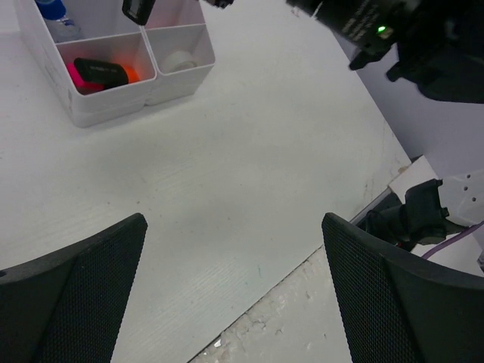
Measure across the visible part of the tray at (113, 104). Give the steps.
Real span ~ 20.9 cm
Edges: (38, 63), (214, 63)
Span in pixels = 214 - 38 = 176 px
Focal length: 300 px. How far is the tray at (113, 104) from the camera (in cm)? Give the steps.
Depth = focal length * real span / span in pixels = 300 * 20.9 / 176 = 35.6 cm
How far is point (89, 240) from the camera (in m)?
0.105
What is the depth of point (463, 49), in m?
0.176
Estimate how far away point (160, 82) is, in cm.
36.0
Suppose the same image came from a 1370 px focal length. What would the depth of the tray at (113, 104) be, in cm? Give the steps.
Depth = focal length * real span / span in pixels = 1370 * 20.9 / 176 = 162.7 cm
